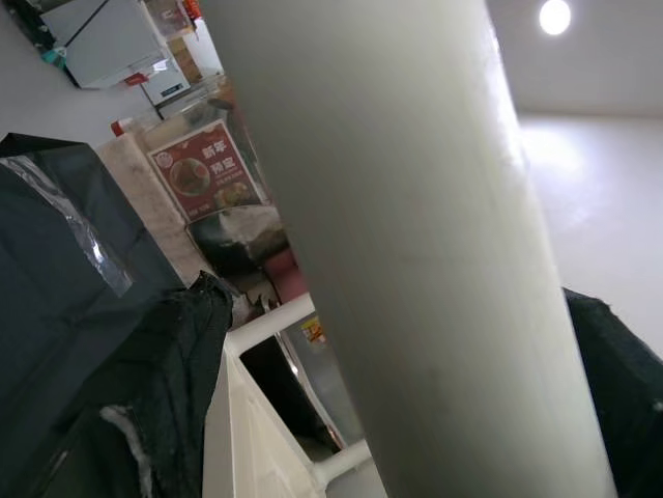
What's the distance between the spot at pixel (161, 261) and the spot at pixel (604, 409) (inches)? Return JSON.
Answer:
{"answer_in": 27.2}
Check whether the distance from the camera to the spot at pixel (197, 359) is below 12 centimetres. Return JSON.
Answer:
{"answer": true}
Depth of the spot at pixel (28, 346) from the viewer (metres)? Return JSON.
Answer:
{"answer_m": 0.297}
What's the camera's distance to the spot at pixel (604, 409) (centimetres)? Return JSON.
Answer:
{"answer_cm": 6.5}
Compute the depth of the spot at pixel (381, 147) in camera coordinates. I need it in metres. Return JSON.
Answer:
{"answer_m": 0.050}
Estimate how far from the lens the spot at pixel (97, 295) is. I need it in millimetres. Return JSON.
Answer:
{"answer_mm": 422}
